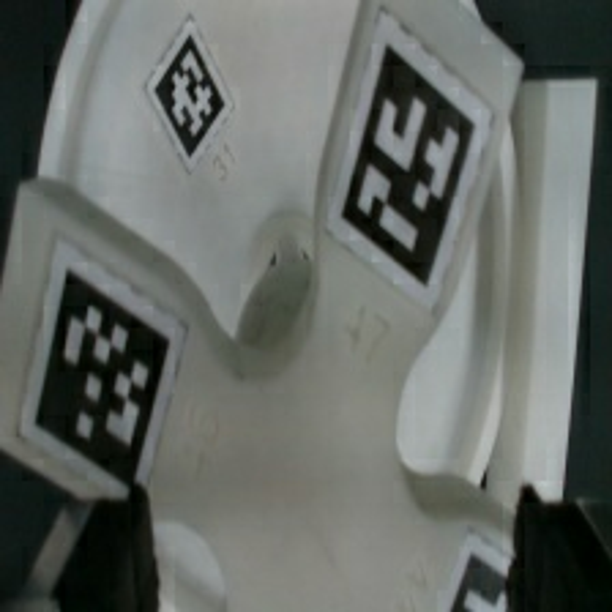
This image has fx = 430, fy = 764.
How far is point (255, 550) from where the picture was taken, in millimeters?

91 millimeters

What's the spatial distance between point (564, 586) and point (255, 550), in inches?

2.2 inches

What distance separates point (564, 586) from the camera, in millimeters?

70 millimeters

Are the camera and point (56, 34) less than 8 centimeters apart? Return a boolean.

false

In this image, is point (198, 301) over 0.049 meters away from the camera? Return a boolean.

true

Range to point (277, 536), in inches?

3.6 inches

